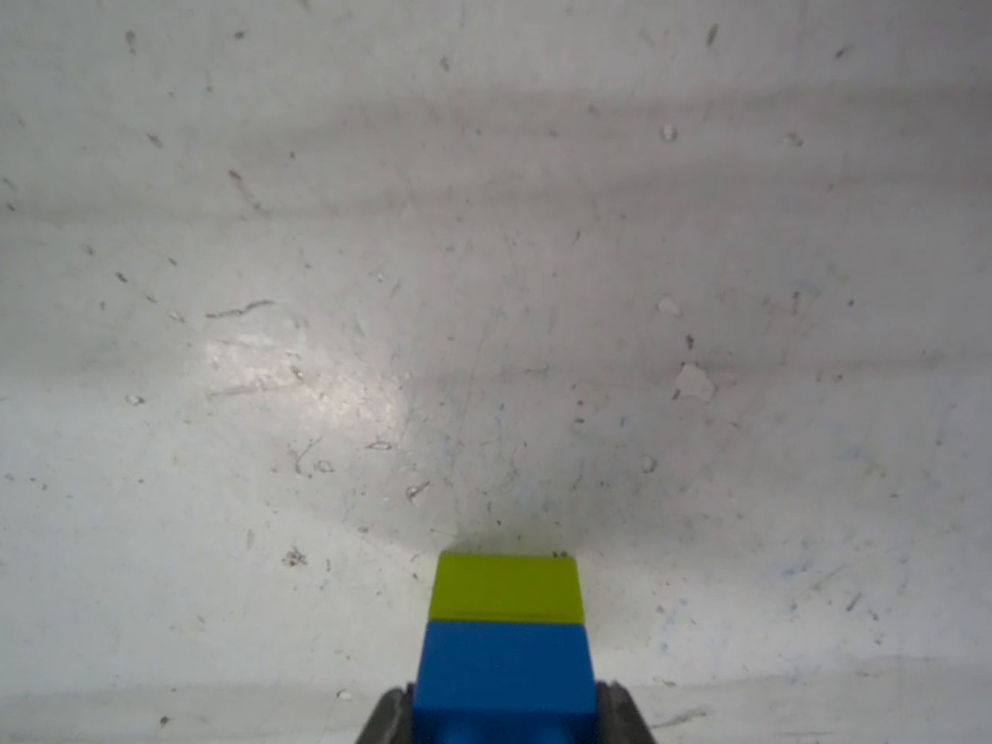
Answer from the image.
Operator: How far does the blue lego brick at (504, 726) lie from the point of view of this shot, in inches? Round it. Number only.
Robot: 3
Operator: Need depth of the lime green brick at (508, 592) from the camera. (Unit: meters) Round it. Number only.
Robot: 0.11
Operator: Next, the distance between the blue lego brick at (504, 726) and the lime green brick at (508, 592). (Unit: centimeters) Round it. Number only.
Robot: 3
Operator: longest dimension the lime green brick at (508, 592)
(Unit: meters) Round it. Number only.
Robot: 0.03
